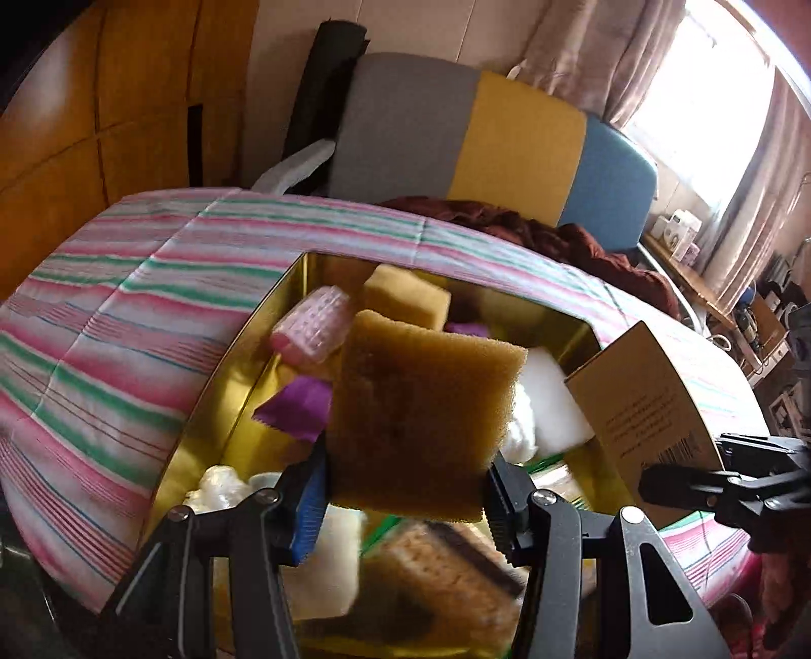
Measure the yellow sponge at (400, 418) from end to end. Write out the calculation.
Actual size: about 5.5 cm
Endpoints: (332, 402), (499, 442)
Apparent size = sqrt((499 - 332)^2 + (442 - 402)^2) = 172 px
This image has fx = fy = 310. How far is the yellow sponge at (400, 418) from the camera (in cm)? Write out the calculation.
Distance = focal length * actual size / apparent size = 310 * 5.5 / 172 = 9.9 cm
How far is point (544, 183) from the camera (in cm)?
80.0
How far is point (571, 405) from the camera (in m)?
0.225
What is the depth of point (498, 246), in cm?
44.0
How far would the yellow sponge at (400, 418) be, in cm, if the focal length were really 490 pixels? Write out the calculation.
Distance = focal length * actual size / apparent size = 490 * 5.5 / 172 = 15.7 cm
